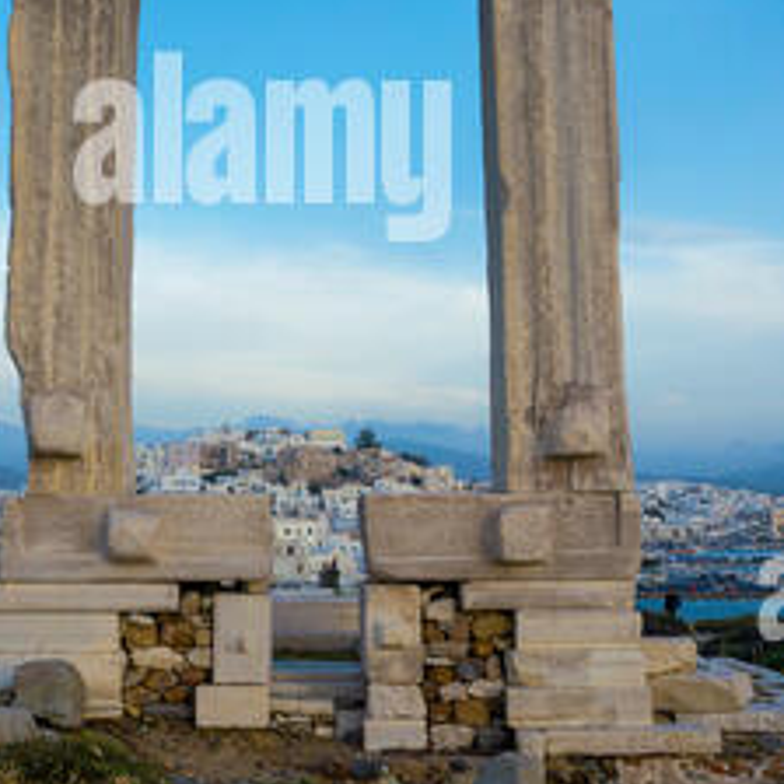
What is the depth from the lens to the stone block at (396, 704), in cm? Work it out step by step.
Edge pixels: (366, 700), (425, 703)
Physical size parallel to the image plane ≈ 36.4 cm
Apparent size = √((425 - 366)² + (703 - 700)²) = 59 px
Focal length ≈ 1390 px
Depth = focal length · physical size / apparent size = 1390 · 36.4 / 59 = 857.6 cm
